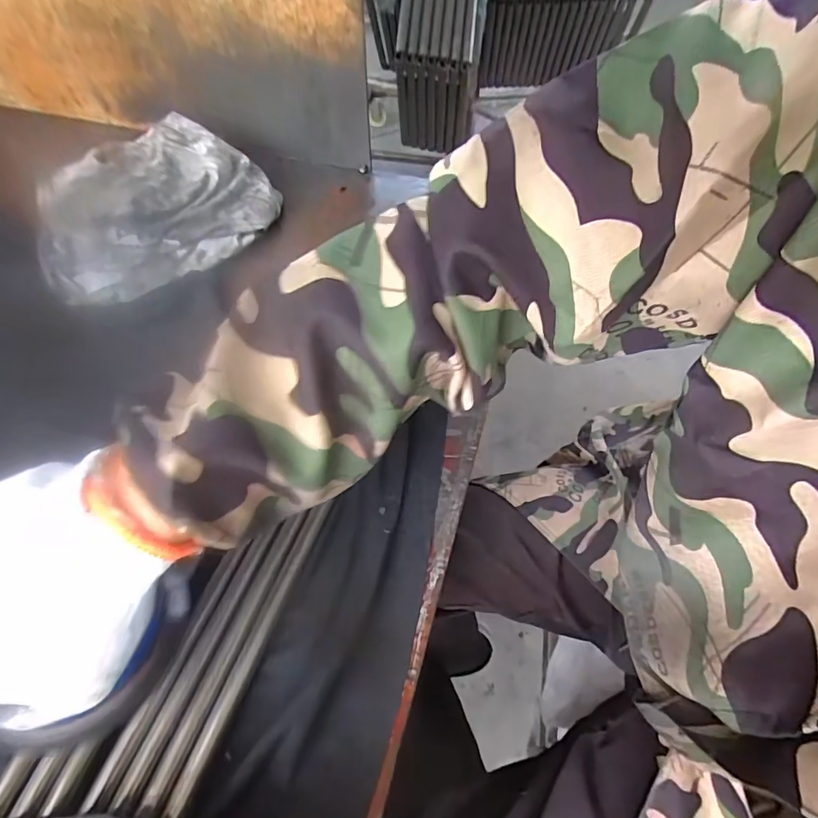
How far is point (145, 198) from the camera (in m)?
0.468
